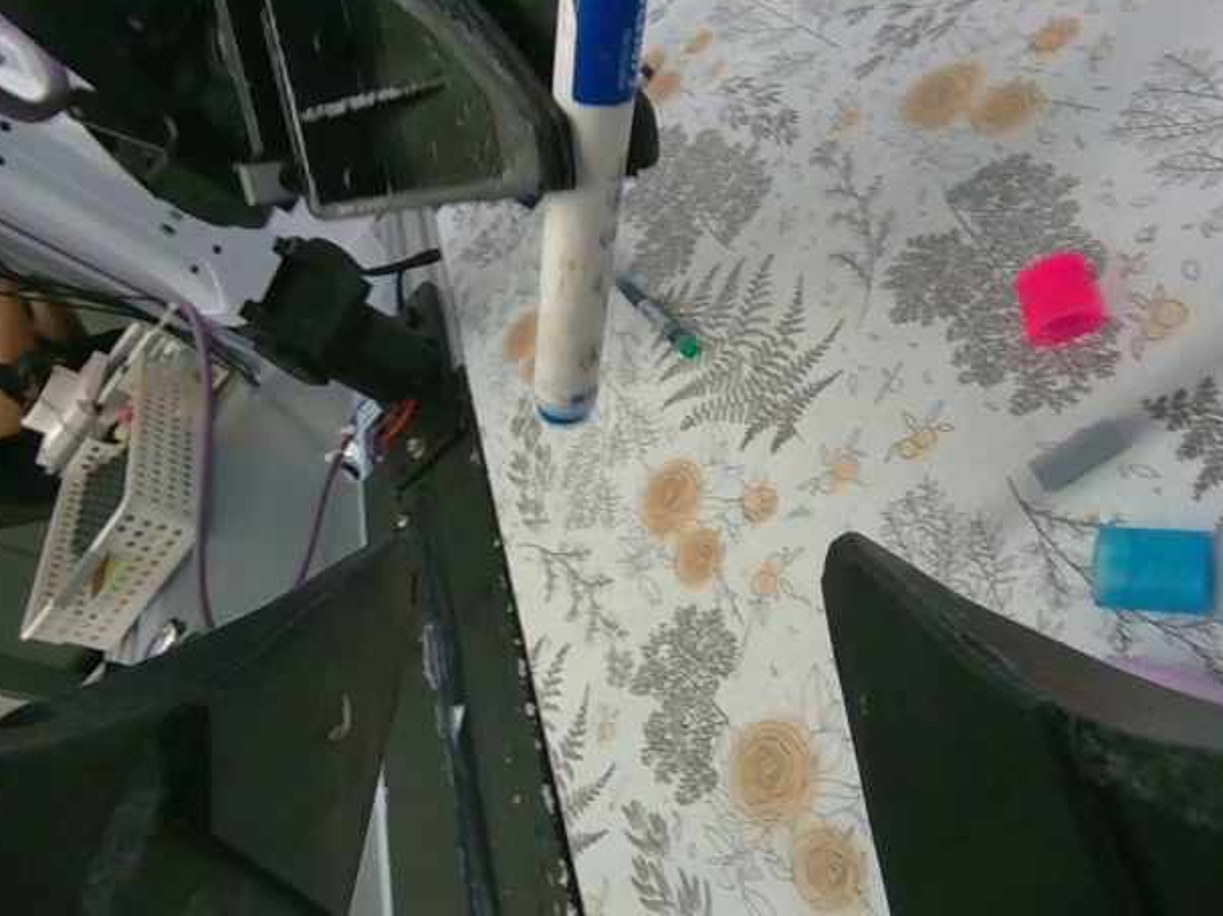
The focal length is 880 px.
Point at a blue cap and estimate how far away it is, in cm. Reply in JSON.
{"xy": [1153, 563], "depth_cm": 26.5}
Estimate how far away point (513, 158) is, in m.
0.167
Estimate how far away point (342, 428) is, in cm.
74.9
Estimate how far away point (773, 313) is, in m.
0.444
